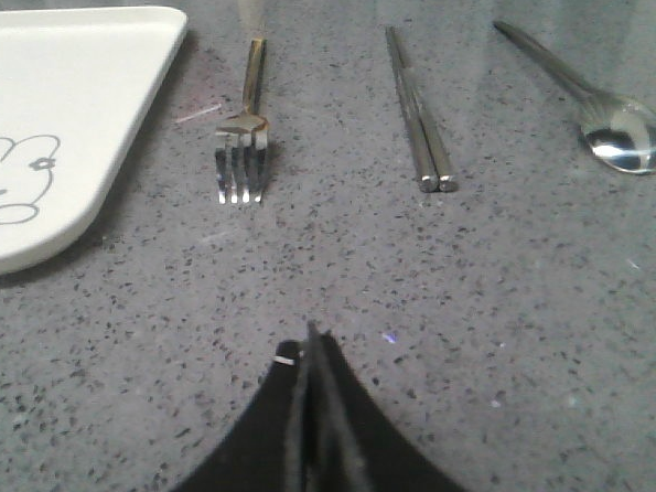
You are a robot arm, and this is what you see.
(1) Need to align with the spoon: what's my horizontal and vertical correction? Measure in millimeters. Answer in a sentence.
Solution: You'd go 134 millimeters to the right and 36 millimeters up.
(2) How far must the arm move sideways so the gripper is aligned with the fork? Measure in millimeters. Tell me briefly.
Solution: Probably 28 millimeters to the left.
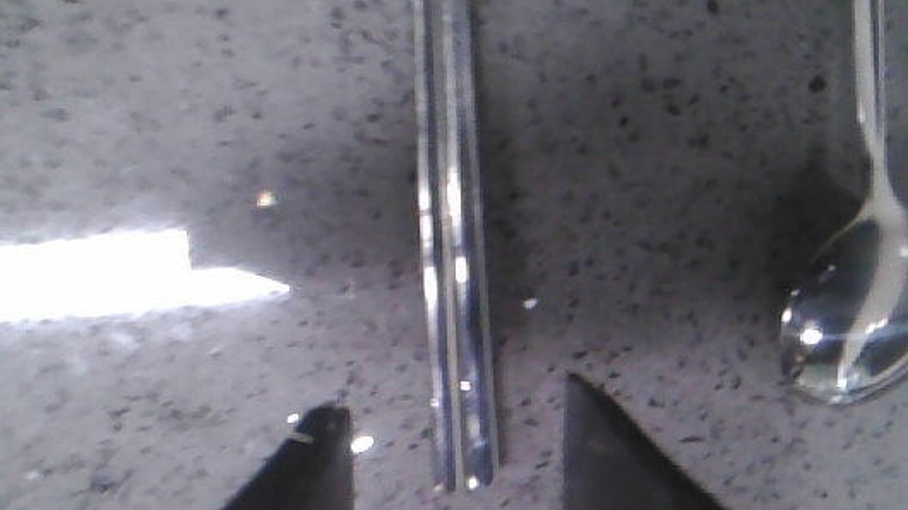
(3) Need to align with the flat metal chopsticks at pixel 456,204: what's my horizontal and vertical correction? Measure in millimeters. Answer in a sentence.
Solution: You'd go 2 millimeters to the left and 17 millimeters up.
(4) How far must the arm move sideways so the gripper is aligned with the spoon at pixel 867,293? Measure in millimeters. Tell me briefly.
Solution: Probably 82 millimeters to the right.
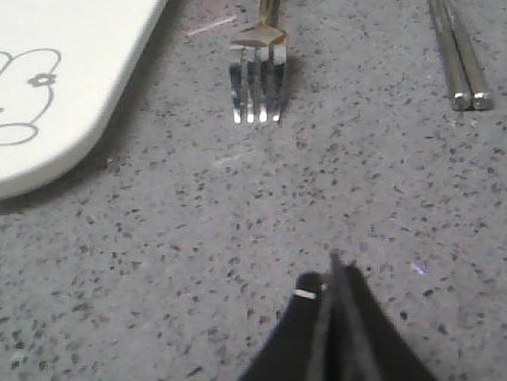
(5) Need to align with the tray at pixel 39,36: what's my horizontal and vertical correction? Measure in millimeters. Answer in a sentence.
Solution: You'd go 137 millimeters to the left and 24 millimeters up.
(6) How far must the arm move sideways so the gripper is aligned with the silver fork? Measure in millimeters. Tell me briefly.
Solution: Probably 27 millimeters to the left.
